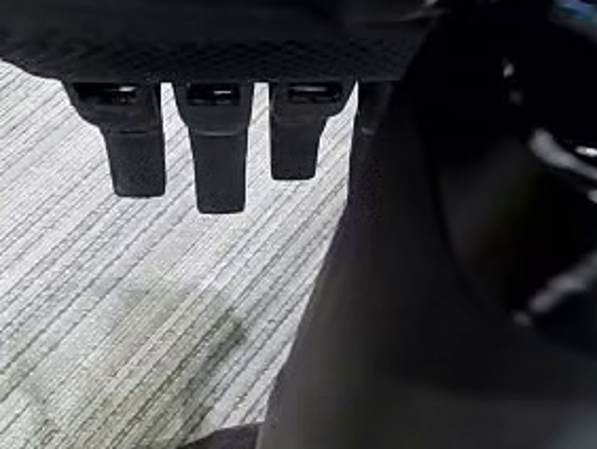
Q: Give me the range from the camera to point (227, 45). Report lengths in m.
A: 0.077m
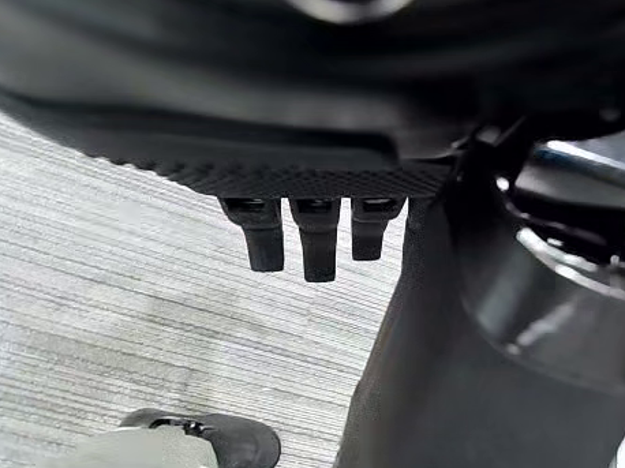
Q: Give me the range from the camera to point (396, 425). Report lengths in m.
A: 0.075m
